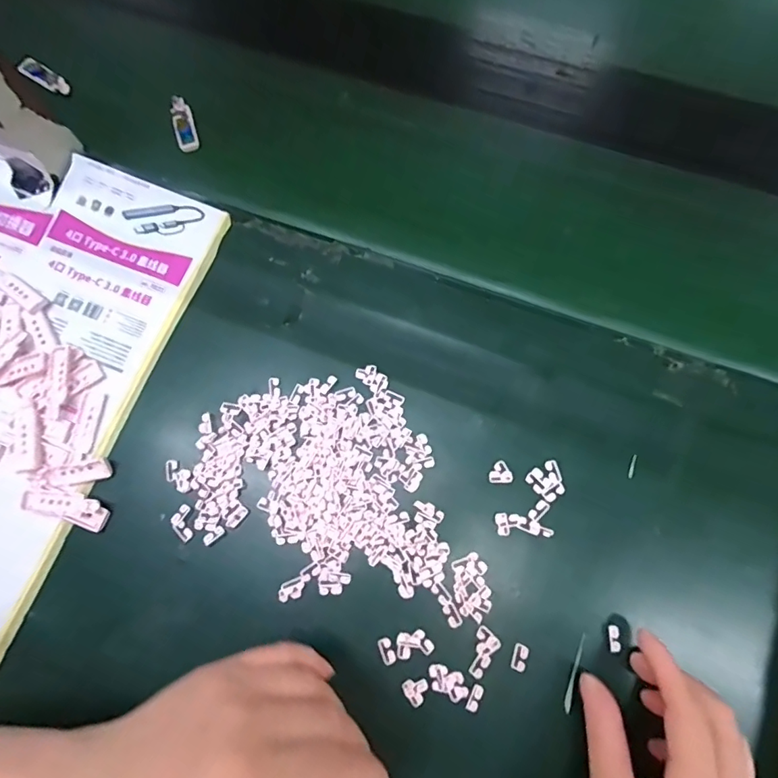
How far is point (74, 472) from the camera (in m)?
0.335
